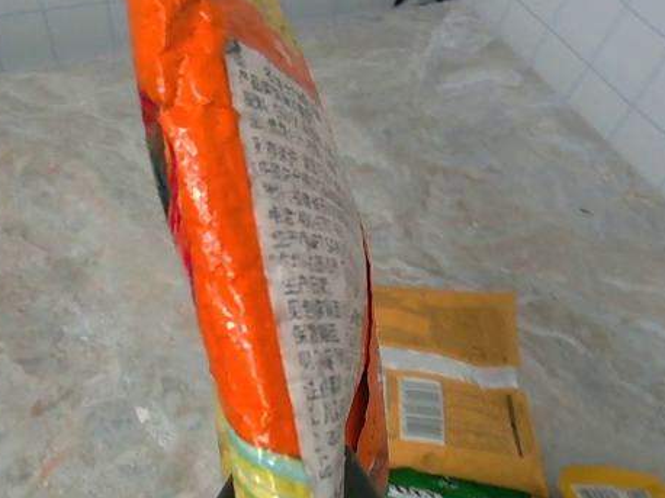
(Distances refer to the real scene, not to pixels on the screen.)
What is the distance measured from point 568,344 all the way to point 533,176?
0.637ft

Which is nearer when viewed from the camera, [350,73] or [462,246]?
[462,246]

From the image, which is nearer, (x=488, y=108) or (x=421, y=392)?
(x=421, y=392)

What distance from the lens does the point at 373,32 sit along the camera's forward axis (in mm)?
722

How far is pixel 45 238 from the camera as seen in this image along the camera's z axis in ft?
1.523

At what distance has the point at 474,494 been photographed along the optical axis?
14.63 inches

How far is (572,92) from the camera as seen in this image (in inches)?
27.41

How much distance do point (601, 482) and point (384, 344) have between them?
16.8 centimetres

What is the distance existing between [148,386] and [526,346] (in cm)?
29.6

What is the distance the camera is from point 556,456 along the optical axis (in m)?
0.411

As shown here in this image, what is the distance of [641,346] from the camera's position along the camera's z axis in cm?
48.2

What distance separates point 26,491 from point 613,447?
0.407 metres

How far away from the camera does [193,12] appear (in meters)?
0.062

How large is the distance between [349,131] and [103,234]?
270mm

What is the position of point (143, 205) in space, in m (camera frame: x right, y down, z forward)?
(-0.171, -0.039, 0.500)

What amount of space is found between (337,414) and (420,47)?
711mm

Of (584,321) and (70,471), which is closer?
(70,471)

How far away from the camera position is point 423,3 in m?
0.839

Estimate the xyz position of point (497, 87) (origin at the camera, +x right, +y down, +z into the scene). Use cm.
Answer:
(18.9, -18.6, 68.1)

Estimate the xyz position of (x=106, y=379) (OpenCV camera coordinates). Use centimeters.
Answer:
(-16.4, 9.5, 39.7)

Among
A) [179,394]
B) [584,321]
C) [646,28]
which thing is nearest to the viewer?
[179,394]

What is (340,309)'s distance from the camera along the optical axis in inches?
2.65

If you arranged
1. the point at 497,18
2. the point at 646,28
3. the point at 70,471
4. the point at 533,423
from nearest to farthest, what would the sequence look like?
the point at 70,471 < the point at 533,423 < the point at 646,28 < the point at 497,18
